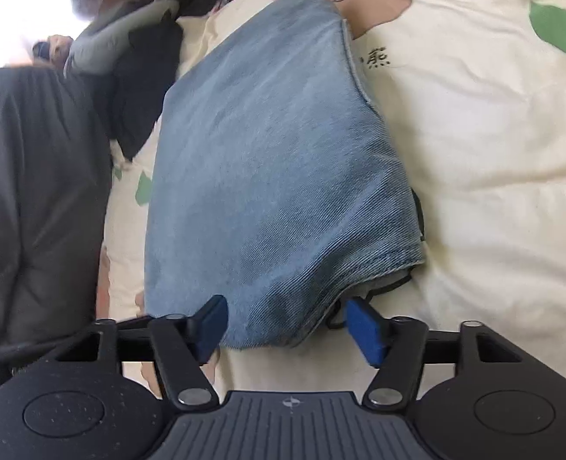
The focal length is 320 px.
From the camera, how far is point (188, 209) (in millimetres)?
277

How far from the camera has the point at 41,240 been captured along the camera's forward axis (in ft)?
1.918

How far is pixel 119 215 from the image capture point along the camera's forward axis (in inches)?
22.91

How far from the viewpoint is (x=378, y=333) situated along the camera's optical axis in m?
0.084

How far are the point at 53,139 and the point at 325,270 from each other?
71.8 centimetres

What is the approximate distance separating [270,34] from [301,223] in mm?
193

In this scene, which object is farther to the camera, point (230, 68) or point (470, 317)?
point (230, 68)

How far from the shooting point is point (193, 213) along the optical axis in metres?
0.272

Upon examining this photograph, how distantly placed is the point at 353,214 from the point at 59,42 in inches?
35.23

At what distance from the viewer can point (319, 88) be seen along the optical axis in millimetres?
210

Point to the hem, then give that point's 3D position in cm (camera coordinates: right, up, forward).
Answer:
[383, 271], at (5.2, -2.1, 16.0)

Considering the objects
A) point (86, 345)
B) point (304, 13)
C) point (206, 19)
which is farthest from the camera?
point (206, 19)

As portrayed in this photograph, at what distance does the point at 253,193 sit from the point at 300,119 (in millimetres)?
62

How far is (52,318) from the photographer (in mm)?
591

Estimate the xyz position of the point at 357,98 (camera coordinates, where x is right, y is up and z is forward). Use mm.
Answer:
(46, 83, 188)

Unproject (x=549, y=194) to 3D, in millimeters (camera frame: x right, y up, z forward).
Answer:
(133, 17, 120)

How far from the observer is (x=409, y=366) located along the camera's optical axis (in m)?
0.065

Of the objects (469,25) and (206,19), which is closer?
(469,25)
